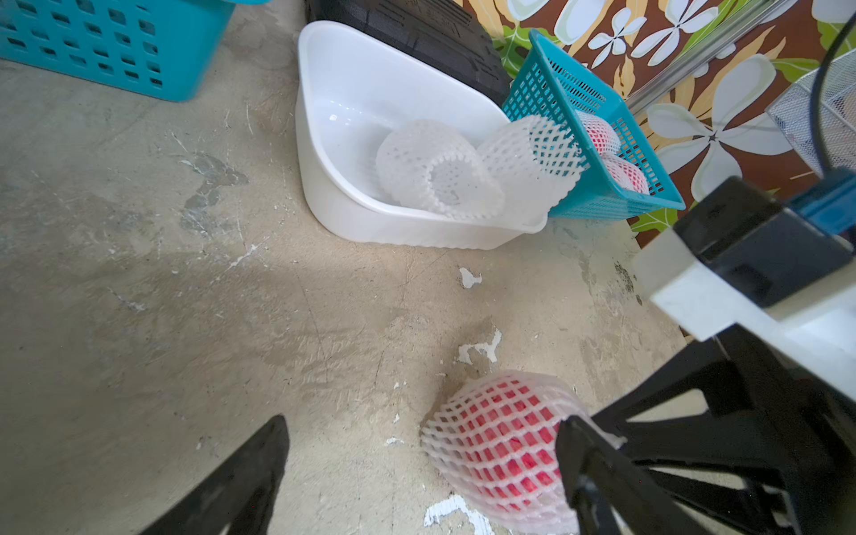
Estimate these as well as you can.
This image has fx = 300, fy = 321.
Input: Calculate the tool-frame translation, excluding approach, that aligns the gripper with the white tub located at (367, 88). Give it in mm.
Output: left 55 mm / up 99 mm
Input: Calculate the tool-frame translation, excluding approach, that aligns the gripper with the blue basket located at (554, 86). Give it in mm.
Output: right 166 mm / up 105 mm
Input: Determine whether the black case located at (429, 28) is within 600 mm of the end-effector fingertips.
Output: yes
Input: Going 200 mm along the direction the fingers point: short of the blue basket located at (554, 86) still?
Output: yes
